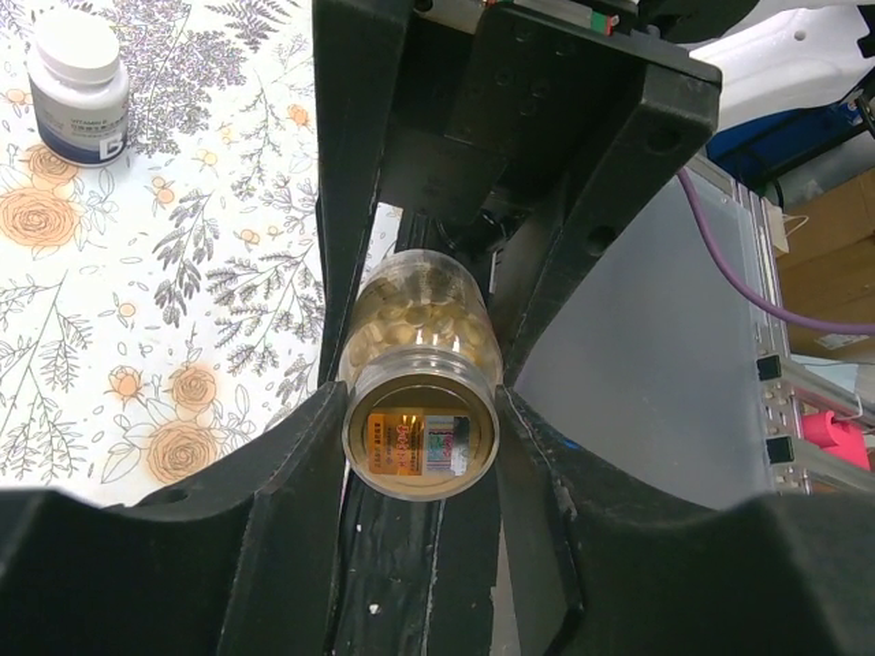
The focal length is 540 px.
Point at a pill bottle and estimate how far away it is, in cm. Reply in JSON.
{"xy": [420, 358], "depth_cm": 13.2}
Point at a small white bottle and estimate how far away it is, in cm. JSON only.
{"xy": [79, 82], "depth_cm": 29.1}
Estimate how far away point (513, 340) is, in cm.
17.1
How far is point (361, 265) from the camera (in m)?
0.162
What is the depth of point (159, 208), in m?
0.367
